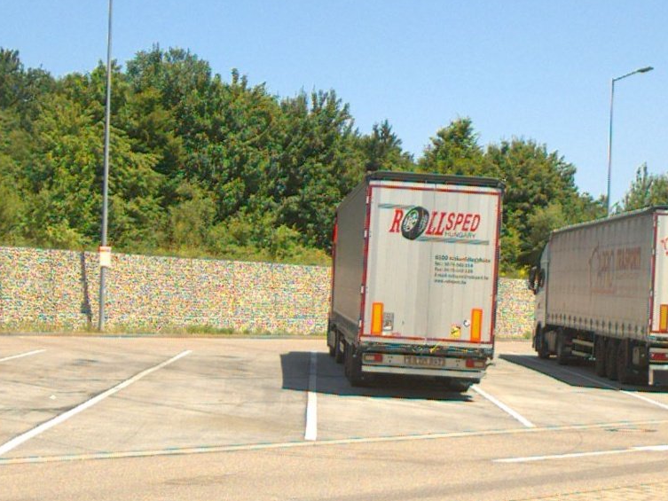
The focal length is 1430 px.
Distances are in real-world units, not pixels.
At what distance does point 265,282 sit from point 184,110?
26.0 feet

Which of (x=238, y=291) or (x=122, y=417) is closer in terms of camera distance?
(x=122, y=417)

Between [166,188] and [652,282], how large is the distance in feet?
90.5

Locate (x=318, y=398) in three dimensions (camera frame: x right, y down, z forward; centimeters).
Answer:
(-28, 252, 2547)

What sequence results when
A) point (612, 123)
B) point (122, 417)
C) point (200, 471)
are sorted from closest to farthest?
1. point (200, 471)
2. point (122, 417)
3. point (612, 123)

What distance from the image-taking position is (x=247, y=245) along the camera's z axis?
5704 centimetres

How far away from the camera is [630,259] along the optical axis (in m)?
34.4

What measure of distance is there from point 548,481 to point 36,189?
40.6 metres

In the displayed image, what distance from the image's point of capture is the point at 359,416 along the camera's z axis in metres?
22.4

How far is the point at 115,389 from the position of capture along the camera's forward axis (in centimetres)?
2520

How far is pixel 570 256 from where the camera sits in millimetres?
41857

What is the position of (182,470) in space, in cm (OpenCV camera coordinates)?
(-154, 213, 1446)

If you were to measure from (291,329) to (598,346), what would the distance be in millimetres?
19207

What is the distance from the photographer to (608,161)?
6935 centimetres

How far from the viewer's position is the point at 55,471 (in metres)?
14.3

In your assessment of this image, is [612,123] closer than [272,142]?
No

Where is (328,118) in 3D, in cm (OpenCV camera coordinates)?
(-24, -540, 6214)

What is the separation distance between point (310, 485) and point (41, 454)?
4.18 meters

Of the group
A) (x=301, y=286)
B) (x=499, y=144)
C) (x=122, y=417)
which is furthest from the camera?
(x=499, y=144)

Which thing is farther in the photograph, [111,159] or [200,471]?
[111,159]

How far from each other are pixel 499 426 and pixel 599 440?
2791 millimetres

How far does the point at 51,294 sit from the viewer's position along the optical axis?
155 ft

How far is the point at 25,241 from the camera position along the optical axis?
49.8m
